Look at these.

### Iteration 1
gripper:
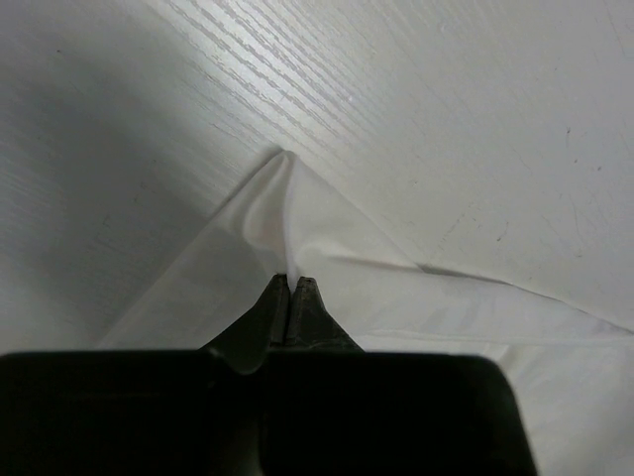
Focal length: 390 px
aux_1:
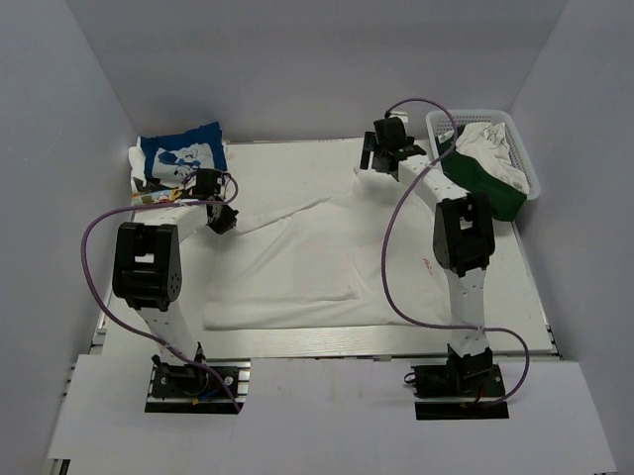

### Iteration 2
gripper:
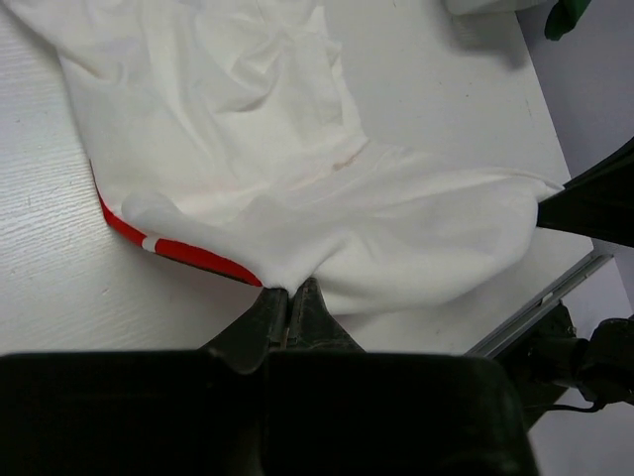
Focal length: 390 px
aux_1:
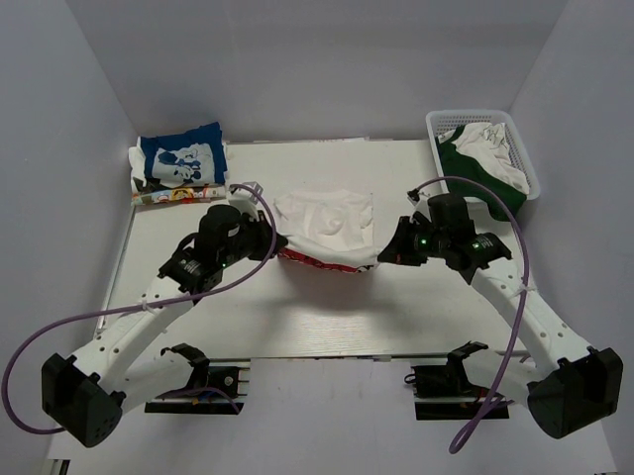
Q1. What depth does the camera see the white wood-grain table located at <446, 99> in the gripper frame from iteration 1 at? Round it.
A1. About 16 centimetres

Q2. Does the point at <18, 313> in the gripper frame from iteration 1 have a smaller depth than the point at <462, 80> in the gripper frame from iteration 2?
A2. Yes

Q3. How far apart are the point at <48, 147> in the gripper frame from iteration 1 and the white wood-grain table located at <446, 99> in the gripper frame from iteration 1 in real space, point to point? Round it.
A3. About 14 centimetres

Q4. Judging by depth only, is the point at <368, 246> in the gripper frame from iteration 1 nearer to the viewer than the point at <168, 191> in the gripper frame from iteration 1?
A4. No

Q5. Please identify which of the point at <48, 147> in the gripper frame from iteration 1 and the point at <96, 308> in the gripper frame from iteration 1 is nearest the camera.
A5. The point at <48, 147> in the gripper frame from iteration 1

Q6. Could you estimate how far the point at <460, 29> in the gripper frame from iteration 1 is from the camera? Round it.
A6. About 15 centimetres

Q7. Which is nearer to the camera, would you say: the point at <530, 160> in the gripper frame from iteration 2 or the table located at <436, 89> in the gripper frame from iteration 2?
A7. The table located at <436, 89> in the gripper frame from iteration 2

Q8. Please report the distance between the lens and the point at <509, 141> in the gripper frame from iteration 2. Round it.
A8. About 57 centimetres

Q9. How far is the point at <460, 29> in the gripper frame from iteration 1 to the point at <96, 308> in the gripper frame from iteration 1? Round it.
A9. About 17 centimetres

